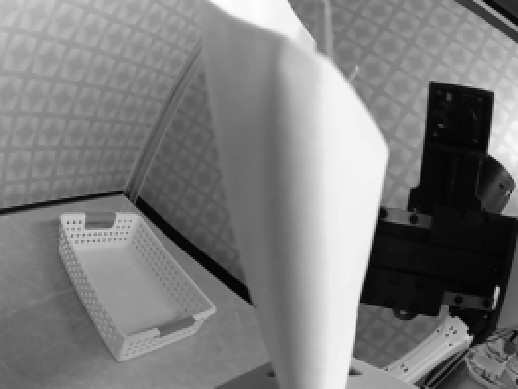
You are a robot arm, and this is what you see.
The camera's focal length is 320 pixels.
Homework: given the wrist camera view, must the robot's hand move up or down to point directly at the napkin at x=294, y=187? Up.
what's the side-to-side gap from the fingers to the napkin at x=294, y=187 0.1 inches to the right.
